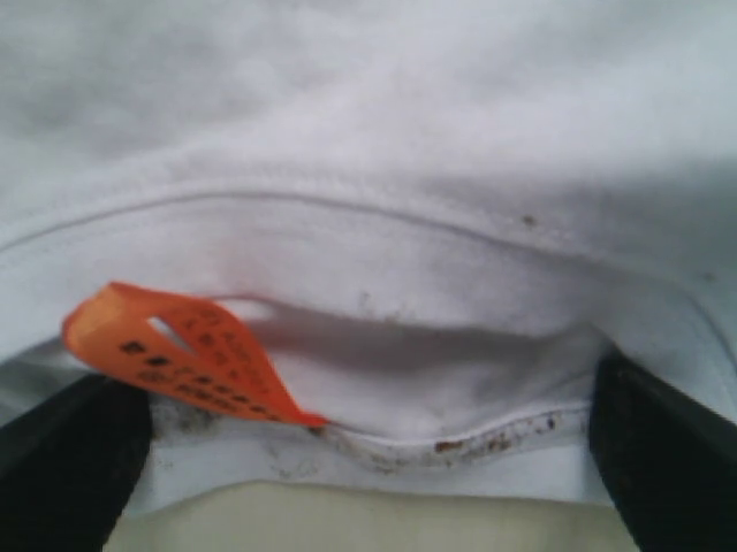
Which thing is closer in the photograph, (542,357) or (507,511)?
(542,357)

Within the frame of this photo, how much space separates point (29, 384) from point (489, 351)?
87mm

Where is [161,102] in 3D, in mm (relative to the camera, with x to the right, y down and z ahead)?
(-32, -23, 89)

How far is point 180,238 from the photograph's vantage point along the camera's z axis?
0.314 ft

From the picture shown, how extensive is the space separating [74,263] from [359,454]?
0.214 ft

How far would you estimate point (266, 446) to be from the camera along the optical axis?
122 mm

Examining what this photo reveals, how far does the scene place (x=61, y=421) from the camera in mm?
89

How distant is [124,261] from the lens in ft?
0.32

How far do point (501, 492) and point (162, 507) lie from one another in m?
0.08

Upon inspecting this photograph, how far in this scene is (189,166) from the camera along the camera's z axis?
92 mm

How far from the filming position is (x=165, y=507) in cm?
12.9

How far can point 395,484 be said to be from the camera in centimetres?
12.4

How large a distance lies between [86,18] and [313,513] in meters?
0.11

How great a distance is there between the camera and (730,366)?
11.1 cm

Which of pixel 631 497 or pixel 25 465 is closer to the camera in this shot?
pixel 25 465

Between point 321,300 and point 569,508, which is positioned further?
point 569,508

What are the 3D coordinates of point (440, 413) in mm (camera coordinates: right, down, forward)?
(15, 32, 111)

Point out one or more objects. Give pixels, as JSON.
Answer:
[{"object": "orange tag", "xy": [173, 358]}, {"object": "collar", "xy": [403, 252]}]
